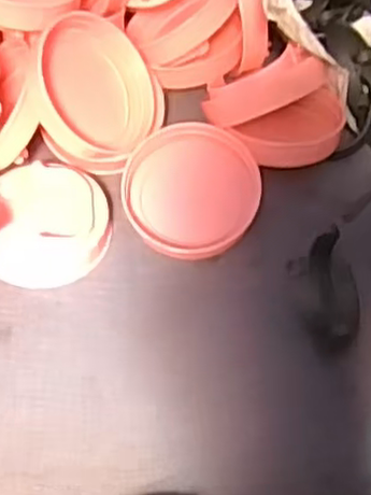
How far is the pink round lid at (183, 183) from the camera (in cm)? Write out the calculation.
Opposite edges: (121, 191), (262, 191)
Real size ~ 10.1 cm
Size in pixels = 262 - 121 = 141 px
Focal length ~ 710 px
Depth = focal length * real size / size in pixels = 710 * 10.1 / 141 = 50.9 cm
